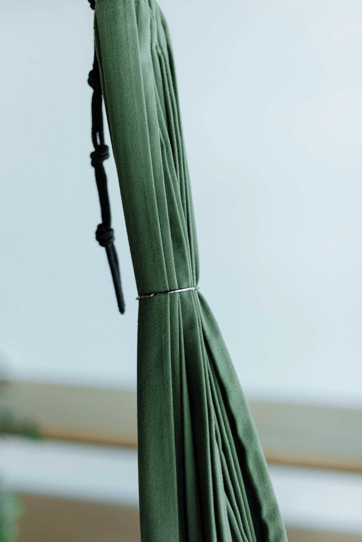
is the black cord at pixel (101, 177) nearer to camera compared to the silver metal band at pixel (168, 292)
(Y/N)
N
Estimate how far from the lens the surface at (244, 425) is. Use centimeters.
37.3 centimeters
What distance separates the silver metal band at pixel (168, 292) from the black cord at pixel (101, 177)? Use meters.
0.127 meters
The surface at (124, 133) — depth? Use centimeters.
33.6 centimeters
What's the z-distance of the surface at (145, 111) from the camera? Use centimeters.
34.2 centimeters
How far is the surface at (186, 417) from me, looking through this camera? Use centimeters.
33.7 centimeters
